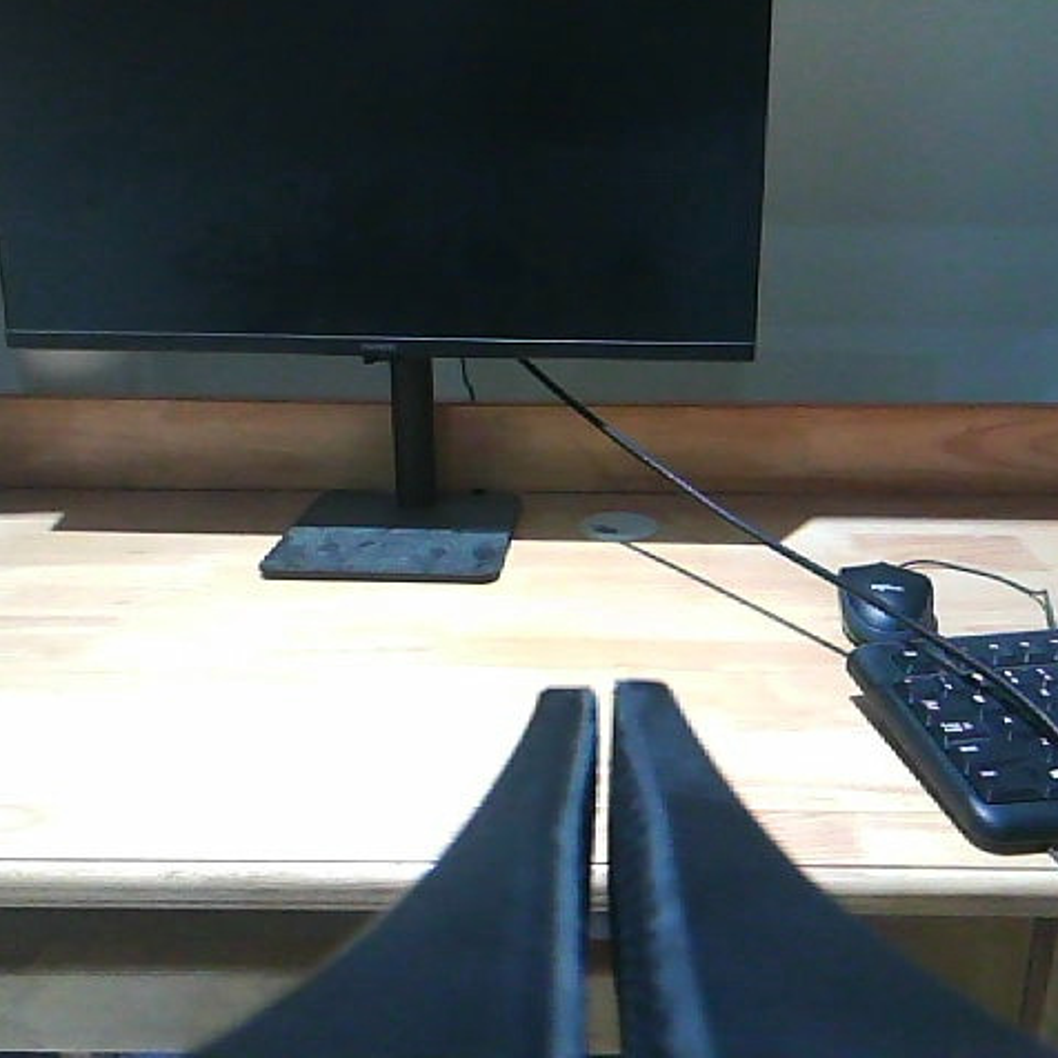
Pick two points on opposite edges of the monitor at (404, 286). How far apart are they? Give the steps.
Real size ≈ 53.5 cm
Edge pixels: (1, 286), (759, 286)
Size in pixels = 759 - 1 = 758 px
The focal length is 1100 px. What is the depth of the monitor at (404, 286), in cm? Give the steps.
Distance from the camera = focal length · real size / size in pixels = 1100 · 53.5 / 758 = 77.6 cm
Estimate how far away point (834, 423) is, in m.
0.97
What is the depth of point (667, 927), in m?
0.07
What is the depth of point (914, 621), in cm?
65.1
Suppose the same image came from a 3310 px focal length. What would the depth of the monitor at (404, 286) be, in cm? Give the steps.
Distance from the camera = focal length · real size / size in pixels = 3310 · 53.5 / 758 = 233.6 cm
